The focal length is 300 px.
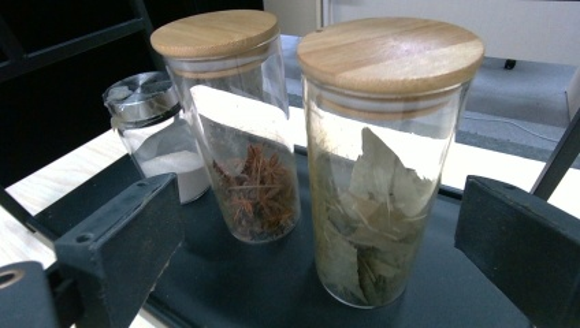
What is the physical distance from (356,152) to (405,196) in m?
0.03

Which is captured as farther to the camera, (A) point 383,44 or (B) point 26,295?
(A) point 383,44

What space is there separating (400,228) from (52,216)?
1.008 feet

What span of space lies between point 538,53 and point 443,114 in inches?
56.19

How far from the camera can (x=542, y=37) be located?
1.10 meters

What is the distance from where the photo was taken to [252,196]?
204 millimetres

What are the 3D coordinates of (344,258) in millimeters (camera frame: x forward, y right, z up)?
(167, 31, -54)

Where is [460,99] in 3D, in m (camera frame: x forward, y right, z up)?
(0.104, 0.060, 0.023)

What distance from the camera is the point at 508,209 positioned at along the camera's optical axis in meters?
0.07

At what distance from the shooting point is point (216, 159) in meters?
0.19

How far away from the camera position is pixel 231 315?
19.6 centimetres

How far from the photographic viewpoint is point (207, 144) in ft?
0.59

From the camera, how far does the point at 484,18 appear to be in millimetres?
1151

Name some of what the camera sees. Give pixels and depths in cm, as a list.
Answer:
- white-powder jar [160,146]: 23.3 cm
- star-anise jar [244,137]: 17.1 cm
- bay-leaf jar [382,164]: 11.7 cm

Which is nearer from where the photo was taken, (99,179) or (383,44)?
(383,44)

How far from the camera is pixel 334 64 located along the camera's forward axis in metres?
0.10

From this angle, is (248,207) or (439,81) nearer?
(439,81)

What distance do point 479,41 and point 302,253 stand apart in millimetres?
175
